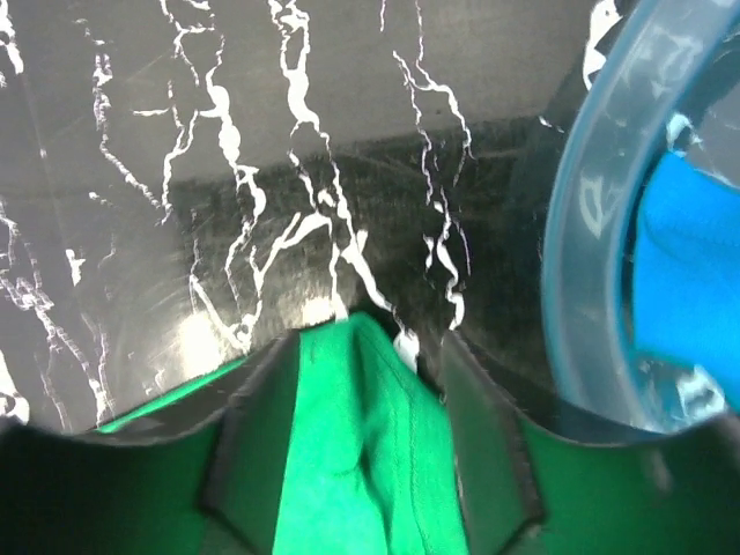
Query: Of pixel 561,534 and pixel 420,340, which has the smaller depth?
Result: pixel 561,534
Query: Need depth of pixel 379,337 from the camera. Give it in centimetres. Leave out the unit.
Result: 17.5
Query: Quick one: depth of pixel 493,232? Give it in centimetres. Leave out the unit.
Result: 16.4
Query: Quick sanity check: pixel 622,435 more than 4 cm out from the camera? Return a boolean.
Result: True
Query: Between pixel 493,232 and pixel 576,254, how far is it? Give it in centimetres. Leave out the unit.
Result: 3.0
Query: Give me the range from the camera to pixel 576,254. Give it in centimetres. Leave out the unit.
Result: 15.8
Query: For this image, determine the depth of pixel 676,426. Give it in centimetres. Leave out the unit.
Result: 16.3
